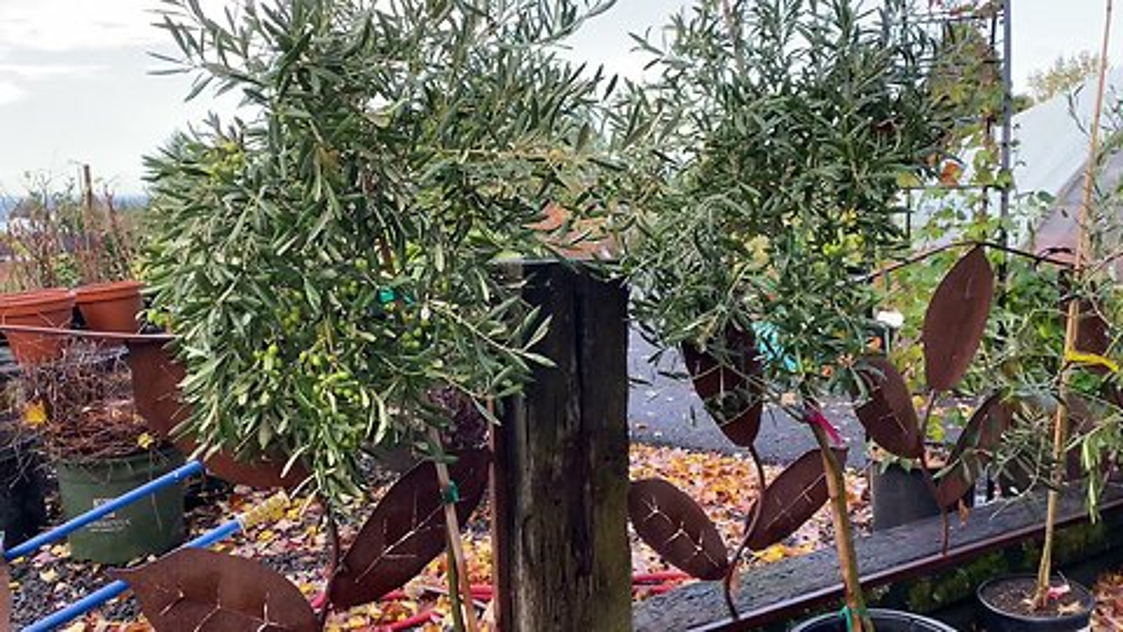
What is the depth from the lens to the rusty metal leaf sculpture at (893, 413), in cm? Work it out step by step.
Edges: (870, 354), (900, 457)
Physical span across the view ≈ 17.9 cm
Apparent span = √((900 - 870)² + (457 - 354)²) = 107 px
Focal length ≈ 900 px
Distance from the camera = focal length × physical span / apparent span = 900 × 17.9 / 107 = 150.6 cm
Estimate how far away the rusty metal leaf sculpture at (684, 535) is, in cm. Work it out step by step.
Edges: (629, 485), (726, 571)
Physical span across the view ≈ 20.4 cm
Apparent span = √((726 - 629)² + (571 - 485)²) = 130 px
Distance from the camera = focal length × physical span / apparent span = 900 × 20.4 / 130 = 141.2 cm
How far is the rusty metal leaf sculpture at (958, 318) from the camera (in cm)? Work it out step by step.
Edges: (977, 245), (936, 392)
Physical span across the view ≈ 24.0 cm
Apparent span = √((977 - 936)² + (392 - 245)²) = 153 px
Distance from the camera = focal length × physical span / apparent span = 900 × 24.0 / 153 = 141.2 cm
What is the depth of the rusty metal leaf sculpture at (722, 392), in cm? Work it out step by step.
Edges: (696, 345), (735, 445)
Physical span across the view ≈ 15.1 cm
Apparent span = √((735 - 696)² + (445 - 345)²) = 107 px
Distance from the camera = focal length × physical span / apparent span = 900 × 15.1 / 107 = 127.0 cm
